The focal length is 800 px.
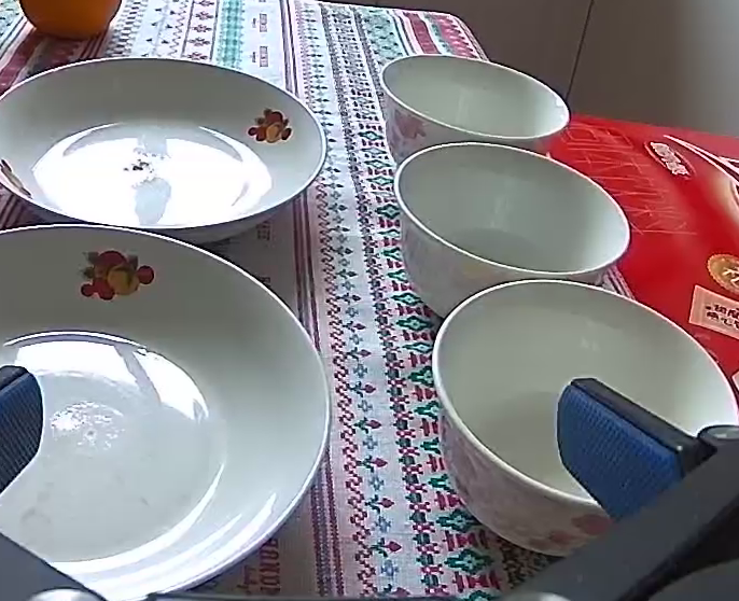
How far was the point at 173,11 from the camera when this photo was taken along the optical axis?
2.027 ft

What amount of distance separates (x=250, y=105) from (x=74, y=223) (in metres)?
0.165

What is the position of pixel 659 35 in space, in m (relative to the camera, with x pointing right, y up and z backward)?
(0.438, 0.380, -1.091)

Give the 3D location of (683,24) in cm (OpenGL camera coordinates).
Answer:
(45.2, 37.6, -102.7)

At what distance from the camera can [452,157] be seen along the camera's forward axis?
1.273 feet

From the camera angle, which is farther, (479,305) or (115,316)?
(115,316)

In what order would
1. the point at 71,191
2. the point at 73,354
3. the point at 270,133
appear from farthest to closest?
the point at 270,133
the point at 71,191
the point at 73,354

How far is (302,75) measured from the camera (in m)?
0.552

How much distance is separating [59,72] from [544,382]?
0.322 meters

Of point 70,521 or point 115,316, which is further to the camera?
point 115,316

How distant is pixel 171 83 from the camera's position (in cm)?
46.3

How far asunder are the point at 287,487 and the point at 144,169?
23.6 cm

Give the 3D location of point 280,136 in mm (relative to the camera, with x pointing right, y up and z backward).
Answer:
(-50, 93, -445)

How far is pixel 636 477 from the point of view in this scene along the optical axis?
0.358ft

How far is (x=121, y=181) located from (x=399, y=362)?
182 millimetres

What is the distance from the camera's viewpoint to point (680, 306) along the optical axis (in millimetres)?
427

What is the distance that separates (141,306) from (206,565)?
0.130 metres

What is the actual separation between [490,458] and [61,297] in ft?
0.622

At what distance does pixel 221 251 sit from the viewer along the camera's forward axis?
1.246 feet

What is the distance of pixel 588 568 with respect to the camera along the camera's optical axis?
68 mm

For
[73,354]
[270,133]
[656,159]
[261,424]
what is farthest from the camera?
[656,159]

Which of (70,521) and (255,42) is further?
(255,42)

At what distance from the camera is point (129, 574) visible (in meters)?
0.230
